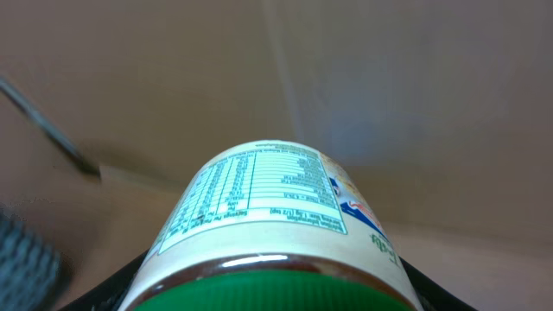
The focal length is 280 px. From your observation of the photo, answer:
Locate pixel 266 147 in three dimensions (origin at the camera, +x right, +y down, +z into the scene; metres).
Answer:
(-0.003, -0.002, 0.097)

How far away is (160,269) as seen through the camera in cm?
6.2

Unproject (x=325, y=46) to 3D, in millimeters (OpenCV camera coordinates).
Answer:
(49, -104, 269)

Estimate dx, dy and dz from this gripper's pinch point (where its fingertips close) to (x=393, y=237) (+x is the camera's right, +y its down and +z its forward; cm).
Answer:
(17.9, 8.9, 32.3)

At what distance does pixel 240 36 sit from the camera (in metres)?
0.292

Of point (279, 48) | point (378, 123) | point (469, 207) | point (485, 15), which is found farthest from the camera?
point (469, 207)

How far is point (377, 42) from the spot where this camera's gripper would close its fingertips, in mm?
226

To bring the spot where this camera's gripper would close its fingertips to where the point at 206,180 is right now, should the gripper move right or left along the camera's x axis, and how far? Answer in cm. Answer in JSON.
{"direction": "left", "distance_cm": 2.1}

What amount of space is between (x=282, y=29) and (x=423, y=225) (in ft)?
1.111

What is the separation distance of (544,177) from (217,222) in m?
0.367

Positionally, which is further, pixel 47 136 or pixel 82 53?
pixel 47 136

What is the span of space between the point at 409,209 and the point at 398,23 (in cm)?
26.3

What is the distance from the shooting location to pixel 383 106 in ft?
0.970

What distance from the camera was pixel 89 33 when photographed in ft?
1.224

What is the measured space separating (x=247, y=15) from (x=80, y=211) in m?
0.615

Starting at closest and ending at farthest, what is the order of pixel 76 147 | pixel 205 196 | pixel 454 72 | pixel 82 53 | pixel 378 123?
pixel 205 196 < pixel 454 72 < pixel 378 123 < pixel 82 53 < pixel 76 147

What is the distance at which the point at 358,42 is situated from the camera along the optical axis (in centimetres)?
25.7

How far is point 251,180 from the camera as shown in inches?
3.12

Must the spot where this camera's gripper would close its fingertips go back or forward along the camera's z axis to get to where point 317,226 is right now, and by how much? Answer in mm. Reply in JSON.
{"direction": "back", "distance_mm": 31}

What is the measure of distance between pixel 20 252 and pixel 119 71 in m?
0.311

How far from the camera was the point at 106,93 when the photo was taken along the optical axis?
46.3cm

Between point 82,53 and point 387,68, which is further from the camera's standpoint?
point 82,53

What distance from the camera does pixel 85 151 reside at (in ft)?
2.226

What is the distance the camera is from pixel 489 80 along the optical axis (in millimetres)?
242

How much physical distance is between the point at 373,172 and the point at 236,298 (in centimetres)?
34.6

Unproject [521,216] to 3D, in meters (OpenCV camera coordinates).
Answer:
(0.297, 0.074, 0.333)

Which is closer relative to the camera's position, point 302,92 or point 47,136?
point 302,92
